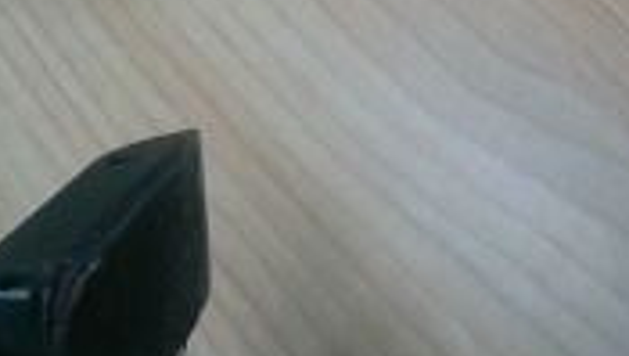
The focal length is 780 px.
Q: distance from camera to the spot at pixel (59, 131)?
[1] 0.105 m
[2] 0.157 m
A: [2] 0.157 m
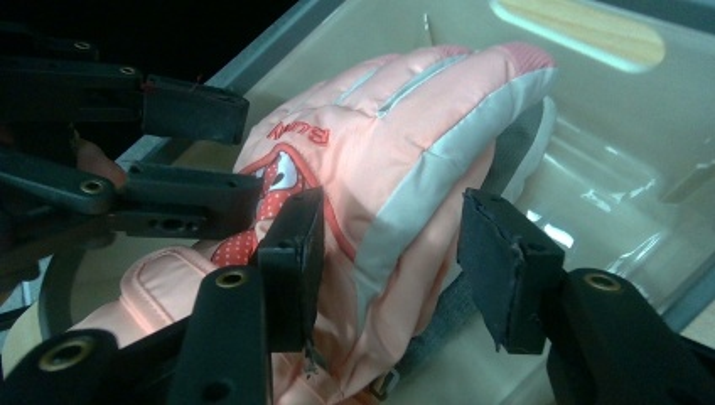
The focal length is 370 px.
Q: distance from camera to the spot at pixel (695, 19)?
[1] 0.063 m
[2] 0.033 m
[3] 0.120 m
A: [3] 0.120 m
